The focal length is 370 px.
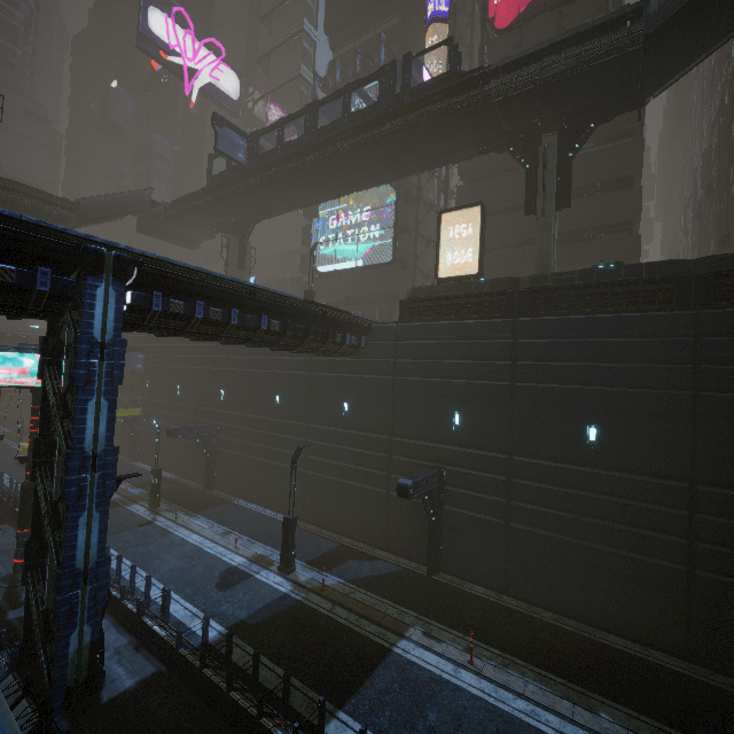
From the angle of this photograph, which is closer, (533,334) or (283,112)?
(533,334)

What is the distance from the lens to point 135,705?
31.9 ft

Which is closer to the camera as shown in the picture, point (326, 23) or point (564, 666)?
point (564, 666)

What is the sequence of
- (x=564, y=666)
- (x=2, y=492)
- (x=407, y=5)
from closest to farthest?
(x=564, y=666) → (x=2, y=492) → (x=407, y=5)

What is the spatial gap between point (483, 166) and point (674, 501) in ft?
83.5

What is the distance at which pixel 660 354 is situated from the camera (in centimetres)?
1318

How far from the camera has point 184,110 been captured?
6297cm

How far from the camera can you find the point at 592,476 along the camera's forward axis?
1412 cm

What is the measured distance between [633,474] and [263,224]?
4899cm

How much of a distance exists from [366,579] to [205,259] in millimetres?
55325

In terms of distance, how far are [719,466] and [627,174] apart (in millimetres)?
20449

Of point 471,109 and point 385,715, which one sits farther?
point 471,109

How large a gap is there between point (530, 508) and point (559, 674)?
17.7ft

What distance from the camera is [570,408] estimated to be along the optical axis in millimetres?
14852

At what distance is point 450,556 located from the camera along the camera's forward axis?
1731cm

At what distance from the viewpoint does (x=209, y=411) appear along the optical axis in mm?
28359

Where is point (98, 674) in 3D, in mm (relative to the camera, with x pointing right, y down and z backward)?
(-7305, 8364, -9969)

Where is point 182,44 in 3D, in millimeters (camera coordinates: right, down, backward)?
(-23323, -40905, -46500)

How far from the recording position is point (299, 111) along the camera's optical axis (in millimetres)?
25453

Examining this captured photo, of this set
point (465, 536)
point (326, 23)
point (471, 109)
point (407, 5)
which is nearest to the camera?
point (465, 536)

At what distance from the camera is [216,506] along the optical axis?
24172mm

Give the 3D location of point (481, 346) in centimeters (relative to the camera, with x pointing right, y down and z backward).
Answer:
(523, -92, -1681)

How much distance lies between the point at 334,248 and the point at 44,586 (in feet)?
103
